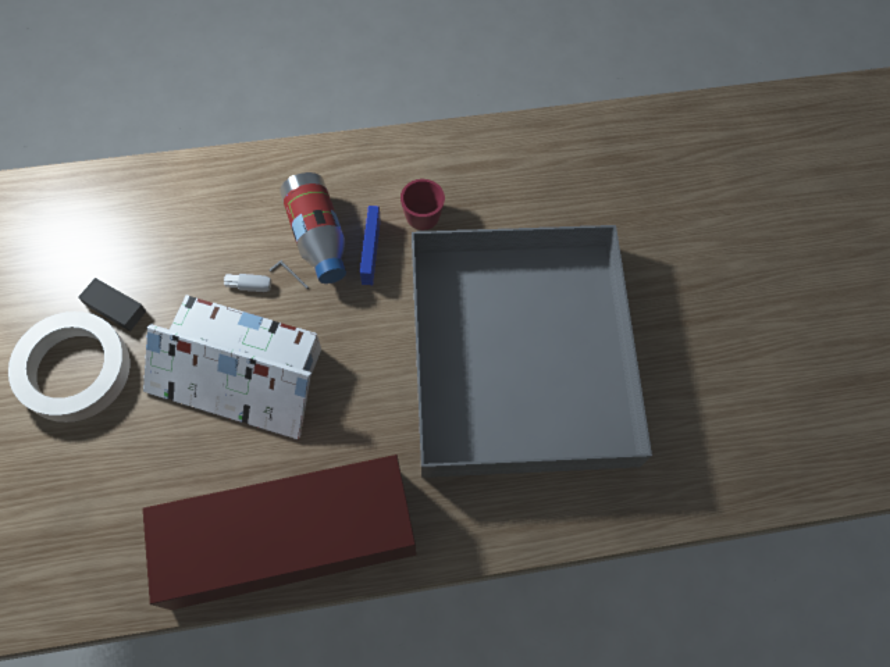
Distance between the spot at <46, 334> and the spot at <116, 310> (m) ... 0.069 m
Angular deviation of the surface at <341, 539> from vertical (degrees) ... 90°
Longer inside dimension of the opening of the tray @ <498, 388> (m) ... 0.245 m
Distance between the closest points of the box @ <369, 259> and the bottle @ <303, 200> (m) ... 0.015 m
